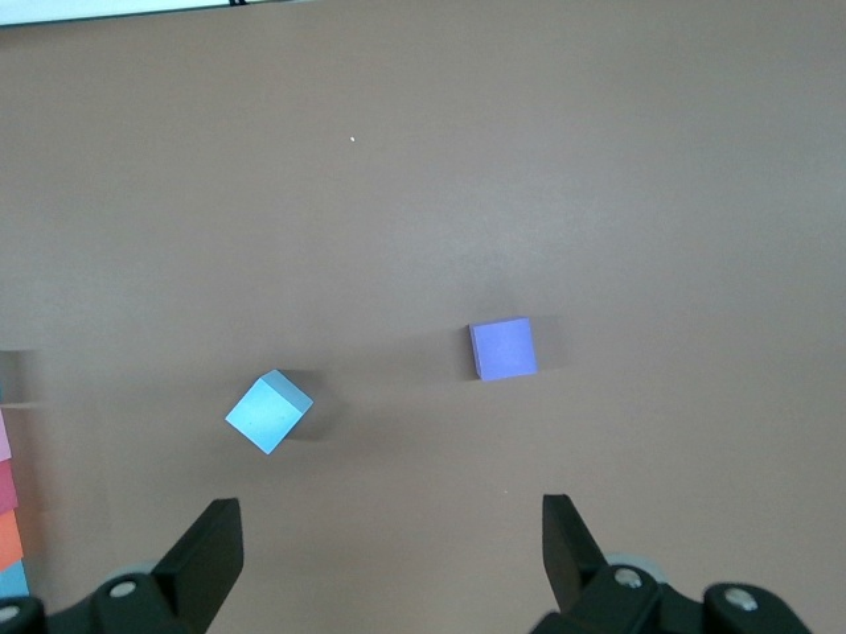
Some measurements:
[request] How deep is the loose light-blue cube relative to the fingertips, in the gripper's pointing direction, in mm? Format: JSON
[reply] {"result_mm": 374}
